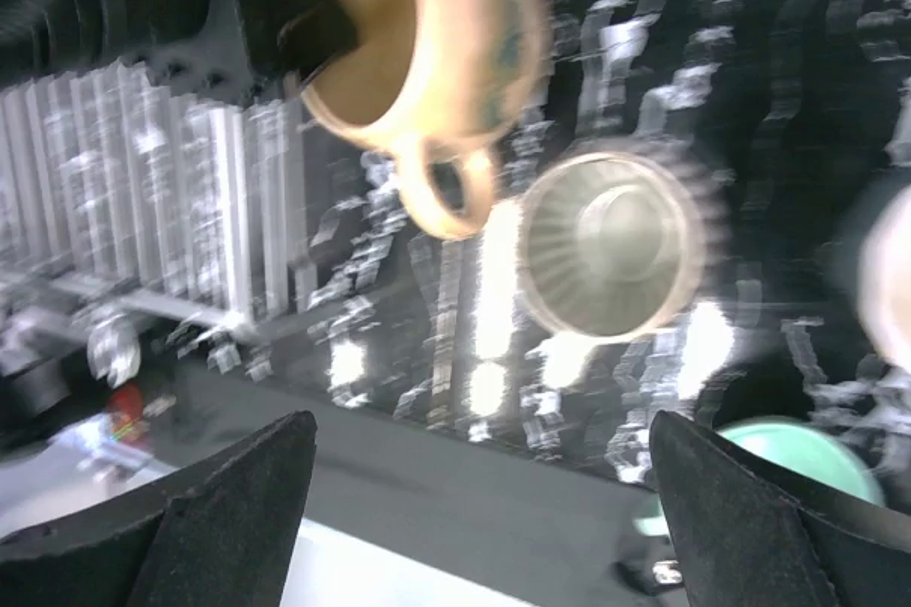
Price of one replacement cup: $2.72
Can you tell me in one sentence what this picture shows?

It is a blurry, tilted view of several cups on a shiny black surface with white marble-like veins, with dark gripper fingers at the edges.

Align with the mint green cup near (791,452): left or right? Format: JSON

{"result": "right"}

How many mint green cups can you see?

Just one

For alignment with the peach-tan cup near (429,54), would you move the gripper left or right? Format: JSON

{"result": "left"}

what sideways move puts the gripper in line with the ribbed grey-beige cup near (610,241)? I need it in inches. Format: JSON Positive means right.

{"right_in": 2.9}

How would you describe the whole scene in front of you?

I'm looking at a glossy black marble-patterned surface with a few cups on it, including a tan mug with a handle and a ribbed pale one. A pale slatted rack is off to the left, and bright lights reflect off the surface. The image is blurred, as if the camera was moving.

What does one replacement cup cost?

$2.72

